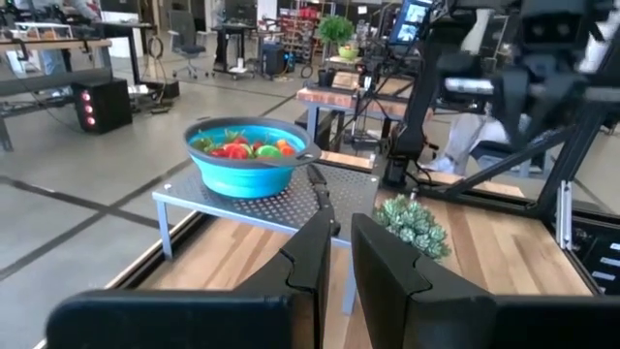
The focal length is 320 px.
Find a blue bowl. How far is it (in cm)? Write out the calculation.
Position in the image: (239, 178)
Edge pixels: (191, 158), (319, 158)
Span in pixels = 319 - 191 = 128 px
Physical span ≈ 17.4 cm
Depth = focal length · physical span / span in pixels = 320 · 17.4 / 128 = 43.5 cm
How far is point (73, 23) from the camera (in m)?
3.311
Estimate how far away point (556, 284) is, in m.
0.559
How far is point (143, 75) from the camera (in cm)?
456.1
